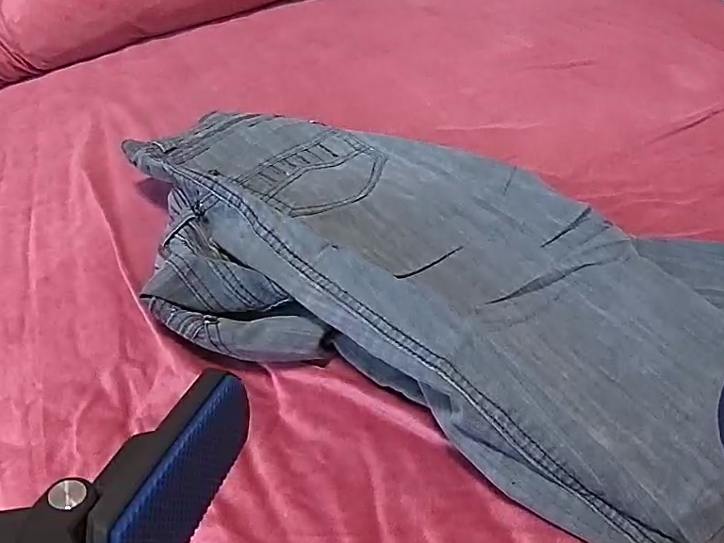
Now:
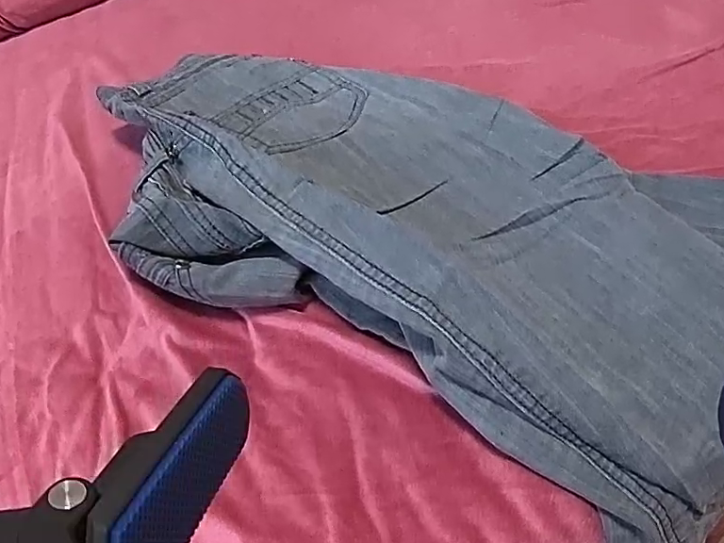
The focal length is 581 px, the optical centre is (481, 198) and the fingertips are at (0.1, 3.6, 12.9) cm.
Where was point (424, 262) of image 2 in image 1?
[442, 325]
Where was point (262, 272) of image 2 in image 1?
[288, 330]
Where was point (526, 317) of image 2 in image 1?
[537, 375]
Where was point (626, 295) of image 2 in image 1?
[630, 355]
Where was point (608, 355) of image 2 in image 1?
[612, 411]
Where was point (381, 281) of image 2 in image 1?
[402, 342]
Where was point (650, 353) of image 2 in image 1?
[652, 408]
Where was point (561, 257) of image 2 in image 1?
[570, 319]
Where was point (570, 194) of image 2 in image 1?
[578, 260]
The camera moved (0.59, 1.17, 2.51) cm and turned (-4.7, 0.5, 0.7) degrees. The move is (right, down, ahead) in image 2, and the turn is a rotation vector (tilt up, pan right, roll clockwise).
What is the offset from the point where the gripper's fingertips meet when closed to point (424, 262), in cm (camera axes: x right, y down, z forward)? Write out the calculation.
Same point in image 1: (442, 325)
Lens distortion: small
With the camera's turn undone = (442, 325) rotated by (4.7, -0.5, -0.7) degrees = (439, 276)
Parallax in x = 439 − 424 = 15 px
Pixels from centre = 439 − 481 = -42 px
Depth = (focal length × move right − pixels from centre × move ahead) / parallax = (581 × 0.59 − (-42) × 2.51) / 15 = (342.79 − (-105.42)) / 15 = 448.21 / 15 = 29.9 cm
Right of the camera = (x − centre x) × depth / focal length = (424 − 481) × 29.9 / 581 = -2.9 cm
Down from the camera = (y − centre y) × depth / focal length = (262 − 198) × 29.9 / 581 = 3.3 cm
From the fingertips = (right, down, depth) − fingertips = (-2.9, 3.3, 29.9) − (0.1, 3.6, 12.9) = (-3.0, -0.3, 17.0) cm
If I closed now, would that point be between the fingertips? no
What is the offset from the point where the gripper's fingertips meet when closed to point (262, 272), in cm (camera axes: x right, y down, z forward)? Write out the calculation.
Same point in image 1: (288, 330)
Lens distortion: small
With the camera's turn undone = (288, 330) rotated by (4.7, -0.5, -0.7) degrees = (287, 283)
Parallax in x = 287 − 262 = 25 px
Pixels from centre = 287 − 481 = -194 px
Depth = (focal length × move right − pixels from centre × move ahead) / parallax = (581 × 0.59 − (-194) × 2.51) / 25 = (342.79 − (-486.94)) / 25 = 829.73 / 25 = 33.2 cm
Right of the camera ≈ -13.2 cm
Down from the camera ≈ 4.5 cm
From the fingertips = (right, down, depth) − fingertips = (-13.2, 4.5, 33.2) − (0.1, 3.6, 12.9) = (-13.3, 0.9, 20.3) cm
If I closed now, would that point be between the fingertips? no
